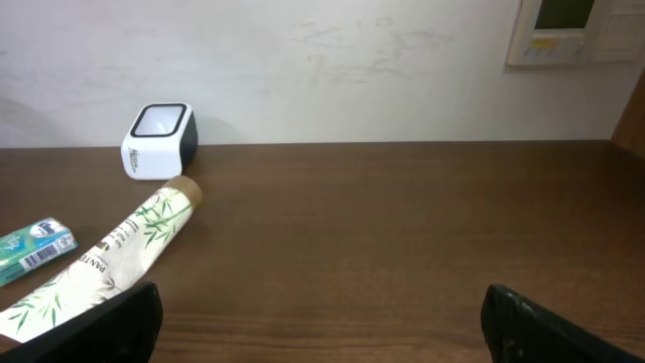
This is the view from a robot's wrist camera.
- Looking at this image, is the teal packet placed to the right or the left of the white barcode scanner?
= left
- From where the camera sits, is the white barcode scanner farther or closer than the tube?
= farther
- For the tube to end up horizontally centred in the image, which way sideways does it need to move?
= right
